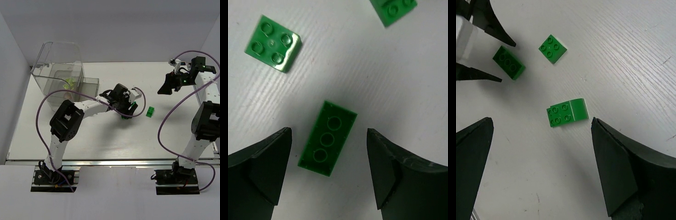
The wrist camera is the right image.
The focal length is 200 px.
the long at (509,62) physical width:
3.3 centimeters
